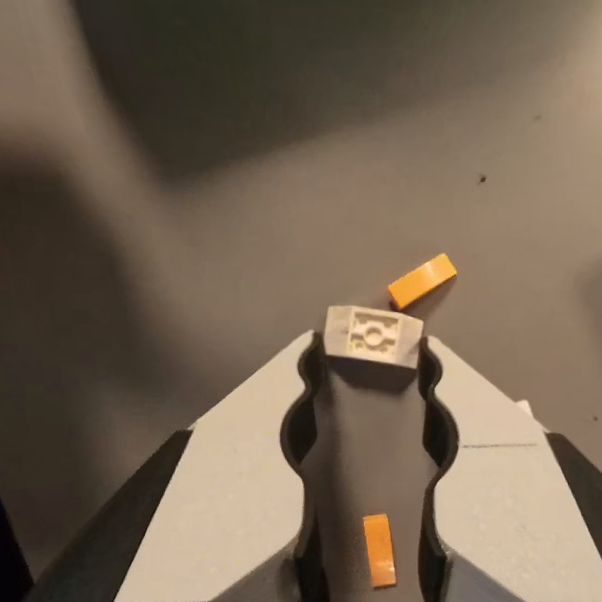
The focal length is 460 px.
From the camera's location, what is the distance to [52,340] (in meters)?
0.168

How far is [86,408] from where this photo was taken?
0.162 metres

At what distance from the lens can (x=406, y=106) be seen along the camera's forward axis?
167 millimetres

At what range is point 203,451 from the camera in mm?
90

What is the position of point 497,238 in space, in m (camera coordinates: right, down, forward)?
(0.069, -0.020, 0.155)

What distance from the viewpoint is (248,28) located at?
17.9cm

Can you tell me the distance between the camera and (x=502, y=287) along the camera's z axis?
0.152m

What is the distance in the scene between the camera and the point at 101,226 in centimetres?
17.2

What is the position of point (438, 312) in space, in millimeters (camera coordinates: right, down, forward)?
(49, 5, 153)

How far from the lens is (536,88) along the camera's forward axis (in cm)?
16.3

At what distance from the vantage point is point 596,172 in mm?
155
